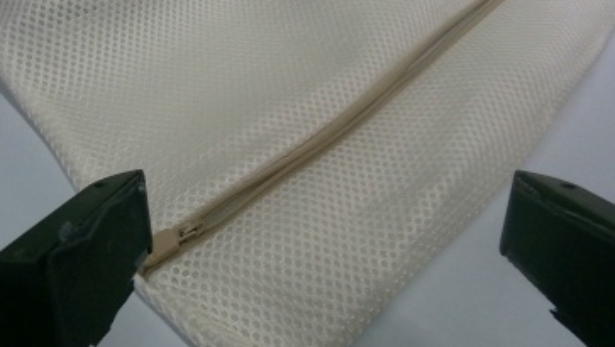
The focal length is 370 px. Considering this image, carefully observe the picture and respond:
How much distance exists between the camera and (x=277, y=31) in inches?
8.71

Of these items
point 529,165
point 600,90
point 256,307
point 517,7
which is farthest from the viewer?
point 517,7

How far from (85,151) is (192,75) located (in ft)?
0.22

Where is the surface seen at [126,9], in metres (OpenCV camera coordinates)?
(-0.107, -0.097, 0.209)

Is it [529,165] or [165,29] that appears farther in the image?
[165,29]

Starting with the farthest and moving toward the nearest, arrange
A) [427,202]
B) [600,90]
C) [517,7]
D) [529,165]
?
[517,7]
[600,90]
[529,165]
[427,202]

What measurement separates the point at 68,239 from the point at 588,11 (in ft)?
1.03

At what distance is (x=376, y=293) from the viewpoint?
0.456 feet

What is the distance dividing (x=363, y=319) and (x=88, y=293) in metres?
0.10

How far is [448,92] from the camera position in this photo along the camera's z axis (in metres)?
0.19

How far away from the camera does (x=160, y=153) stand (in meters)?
0.17

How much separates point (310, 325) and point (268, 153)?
3.02 inches

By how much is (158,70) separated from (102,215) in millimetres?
154

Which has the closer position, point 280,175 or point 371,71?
point 280,175

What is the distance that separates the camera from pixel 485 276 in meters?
0.15

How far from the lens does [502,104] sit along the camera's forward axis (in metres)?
0.19

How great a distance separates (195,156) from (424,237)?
10.7cm

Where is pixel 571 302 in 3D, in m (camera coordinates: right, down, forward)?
(0.052, 0.025, 0.075)

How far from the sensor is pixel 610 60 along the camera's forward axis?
22.9 cm

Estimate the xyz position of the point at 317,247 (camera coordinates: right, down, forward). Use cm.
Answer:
(0.4, 2.9, 14.7)

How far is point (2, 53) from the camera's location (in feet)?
0.60

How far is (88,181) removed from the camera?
0.16 metres
